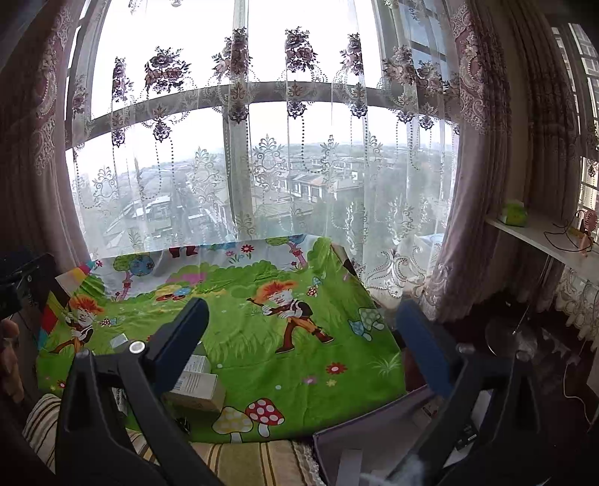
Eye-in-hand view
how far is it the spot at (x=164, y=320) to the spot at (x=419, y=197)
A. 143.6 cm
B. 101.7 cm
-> B
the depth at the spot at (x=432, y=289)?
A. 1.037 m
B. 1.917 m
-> A
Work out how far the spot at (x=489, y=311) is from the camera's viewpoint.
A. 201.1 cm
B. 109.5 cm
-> B
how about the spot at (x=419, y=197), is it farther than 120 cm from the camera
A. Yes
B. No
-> B
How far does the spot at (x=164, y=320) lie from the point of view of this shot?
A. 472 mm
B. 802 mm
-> A
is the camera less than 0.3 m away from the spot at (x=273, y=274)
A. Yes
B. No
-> B
